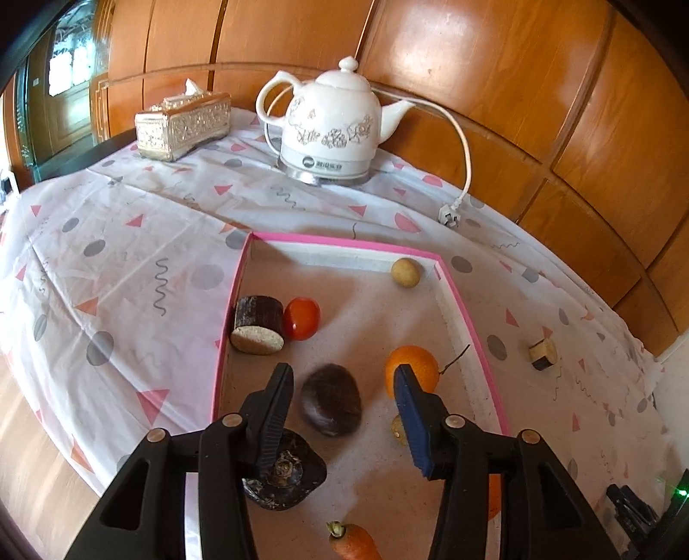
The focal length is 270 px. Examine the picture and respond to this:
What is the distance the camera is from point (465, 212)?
41.5 centimetres

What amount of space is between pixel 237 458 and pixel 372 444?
0.113m

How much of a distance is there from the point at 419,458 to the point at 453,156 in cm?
47.3

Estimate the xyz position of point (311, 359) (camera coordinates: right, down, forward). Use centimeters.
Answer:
(-2.1, 4.1, 18.0)

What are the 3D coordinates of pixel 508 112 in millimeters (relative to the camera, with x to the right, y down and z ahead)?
(275, -309, 289)

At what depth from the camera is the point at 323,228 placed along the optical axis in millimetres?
278

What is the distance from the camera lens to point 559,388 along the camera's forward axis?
0.735 ft

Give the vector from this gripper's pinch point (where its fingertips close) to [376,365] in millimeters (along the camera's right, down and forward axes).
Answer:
(25, 13, 58)

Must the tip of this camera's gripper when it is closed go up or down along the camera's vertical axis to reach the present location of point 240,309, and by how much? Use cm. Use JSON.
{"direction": "up", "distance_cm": 2.8}

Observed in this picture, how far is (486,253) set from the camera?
0.319 meters

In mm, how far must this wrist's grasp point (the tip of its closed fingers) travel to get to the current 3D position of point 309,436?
54

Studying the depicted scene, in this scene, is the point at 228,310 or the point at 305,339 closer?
the point at 228,310

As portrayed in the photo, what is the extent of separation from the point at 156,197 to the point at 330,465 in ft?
1.172

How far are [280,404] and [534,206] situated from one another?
52.1 cm

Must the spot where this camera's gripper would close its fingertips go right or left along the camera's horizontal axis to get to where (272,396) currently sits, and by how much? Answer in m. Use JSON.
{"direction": "left", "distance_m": 0.024}

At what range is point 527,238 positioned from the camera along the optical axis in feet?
1.307

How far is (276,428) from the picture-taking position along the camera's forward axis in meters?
0.079

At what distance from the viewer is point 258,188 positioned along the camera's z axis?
31.1 cm

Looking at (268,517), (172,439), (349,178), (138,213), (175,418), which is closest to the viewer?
(172,439)

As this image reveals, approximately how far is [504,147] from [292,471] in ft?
1.689

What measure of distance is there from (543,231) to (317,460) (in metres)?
0.534

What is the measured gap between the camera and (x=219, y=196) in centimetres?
28.7

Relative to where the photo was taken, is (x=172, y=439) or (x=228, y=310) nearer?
(x=172, y=439)

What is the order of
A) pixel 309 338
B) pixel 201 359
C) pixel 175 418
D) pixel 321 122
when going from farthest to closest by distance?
pixel 321 122 → pixel 309 338 → pixel 201 359 → pixel 175 418

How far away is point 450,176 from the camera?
0.416m

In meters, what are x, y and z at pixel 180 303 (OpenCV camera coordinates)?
(-0.130, 0.003, 0.185)

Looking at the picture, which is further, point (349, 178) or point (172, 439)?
point (349, 178)
